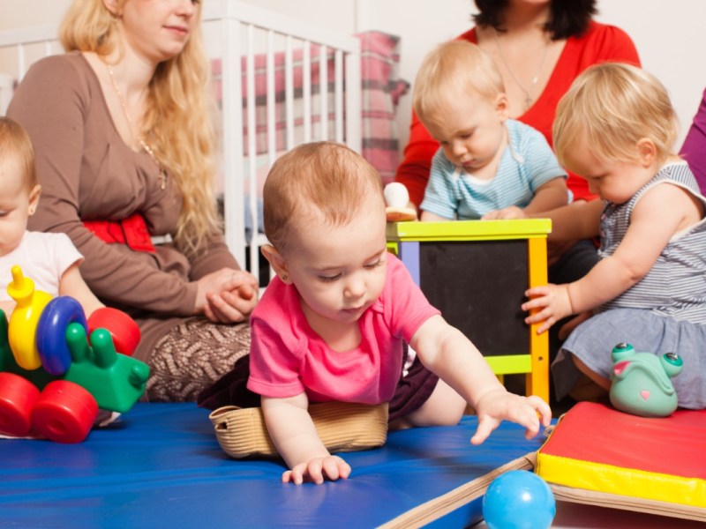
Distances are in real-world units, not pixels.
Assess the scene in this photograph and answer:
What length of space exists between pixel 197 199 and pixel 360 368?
2.97 ft

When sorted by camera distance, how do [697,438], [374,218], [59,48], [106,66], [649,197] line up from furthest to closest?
[59,48] > [106,66] > [649,197] > [697,438] > [374,218]

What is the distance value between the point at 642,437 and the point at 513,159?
85 cm

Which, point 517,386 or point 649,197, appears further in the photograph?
point 517,386

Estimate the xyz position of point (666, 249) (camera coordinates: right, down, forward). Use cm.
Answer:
(56, -3, 152)

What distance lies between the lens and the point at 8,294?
1394 millimetres

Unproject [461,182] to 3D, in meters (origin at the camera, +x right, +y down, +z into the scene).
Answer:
(0.24, -0.18, 1.91)

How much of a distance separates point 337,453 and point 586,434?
35 cm

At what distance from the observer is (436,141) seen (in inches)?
86.6

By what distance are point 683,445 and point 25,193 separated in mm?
1091

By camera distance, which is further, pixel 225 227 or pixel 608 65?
pixel 225 227

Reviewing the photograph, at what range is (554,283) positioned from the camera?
192cm

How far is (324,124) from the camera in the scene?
253cm

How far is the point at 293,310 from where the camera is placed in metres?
1.13

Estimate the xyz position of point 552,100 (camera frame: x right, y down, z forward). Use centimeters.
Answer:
(50, -41, 215)

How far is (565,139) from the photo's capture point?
1563mm

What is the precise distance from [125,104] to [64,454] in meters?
0.86

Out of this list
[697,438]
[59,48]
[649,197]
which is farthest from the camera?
[59,48]

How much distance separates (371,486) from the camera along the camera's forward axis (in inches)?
40.0

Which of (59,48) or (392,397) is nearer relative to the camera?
(392,397)

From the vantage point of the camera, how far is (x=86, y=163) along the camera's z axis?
1700 millimetres

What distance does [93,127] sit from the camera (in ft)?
5.64

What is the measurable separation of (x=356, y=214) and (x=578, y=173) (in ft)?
2.36
